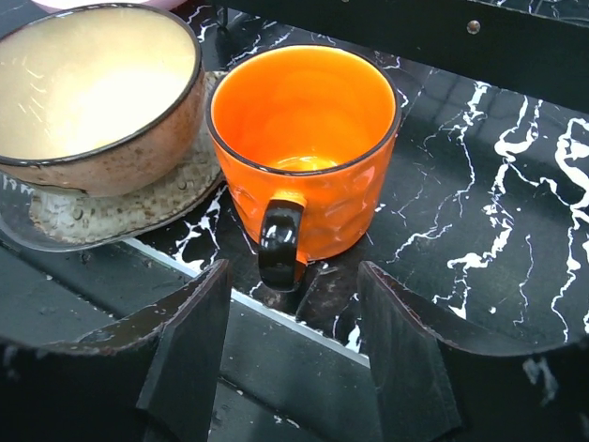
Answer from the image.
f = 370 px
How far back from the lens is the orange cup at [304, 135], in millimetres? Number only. 230
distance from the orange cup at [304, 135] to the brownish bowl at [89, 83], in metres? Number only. 0.149
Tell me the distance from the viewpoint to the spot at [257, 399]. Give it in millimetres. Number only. 179
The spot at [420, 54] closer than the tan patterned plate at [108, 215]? No
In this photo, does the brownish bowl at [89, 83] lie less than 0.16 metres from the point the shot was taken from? No
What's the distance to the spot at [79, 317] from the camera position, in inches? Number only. 7.9
